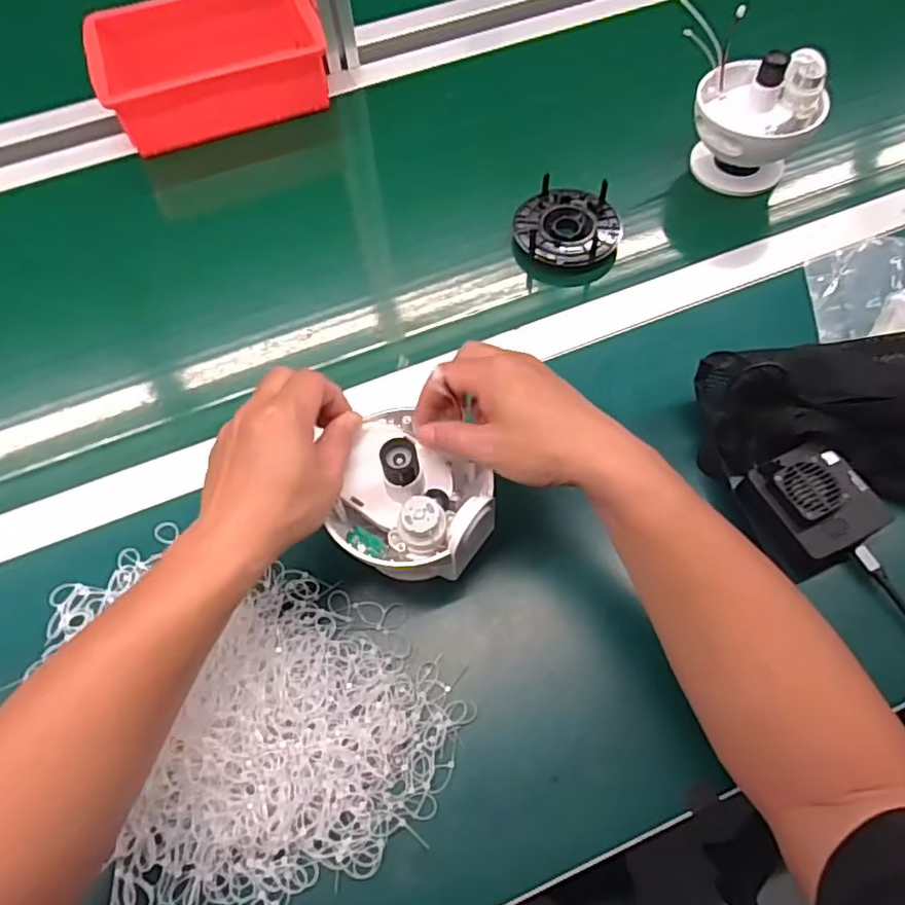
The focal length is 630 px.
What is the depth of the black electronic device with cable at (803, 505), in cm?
46.1
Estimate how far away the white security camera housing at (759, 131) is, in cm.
60.7
